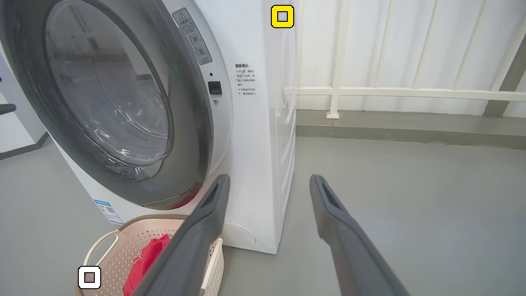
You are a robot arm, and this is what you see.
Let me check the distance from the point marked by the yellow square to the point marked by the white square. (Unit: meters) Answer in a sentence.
From the point marked by the yellow square to the point marked by the white square it is 0.644 meters.
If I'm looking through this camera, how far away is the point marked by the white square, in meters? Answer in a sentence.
The point marked by the white square appears at a camera distance of 0.395 meters.
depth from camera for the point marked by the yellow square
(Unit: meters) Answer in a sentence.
The camera is separated from the point marked by the yellow square by 0.357 meters.
